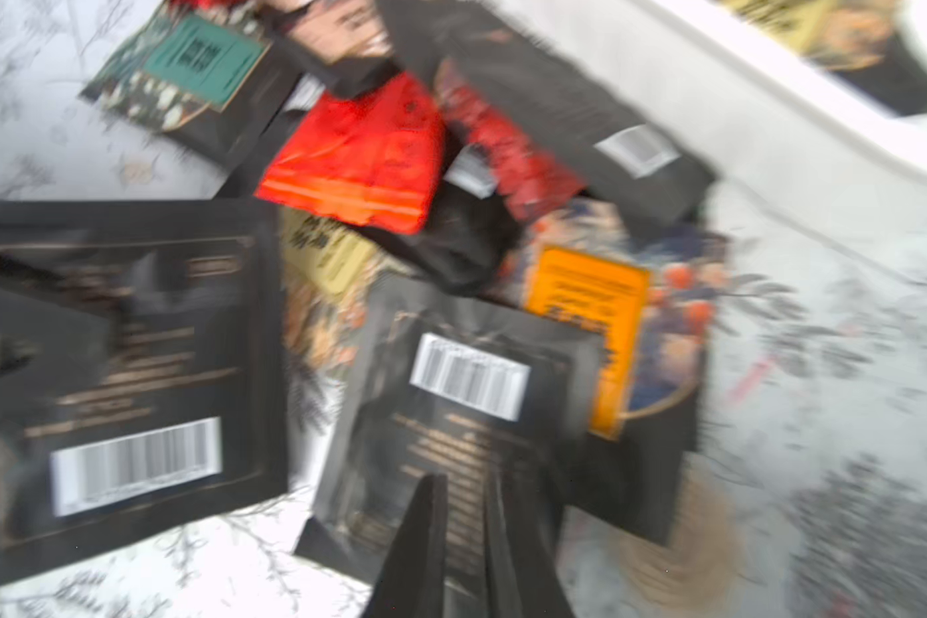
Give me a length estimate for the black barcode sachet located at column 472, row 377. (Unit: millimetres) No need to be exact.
36 millimeters

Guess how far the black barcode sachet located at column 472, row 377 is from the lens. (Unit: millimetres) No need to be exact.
142 millimeters

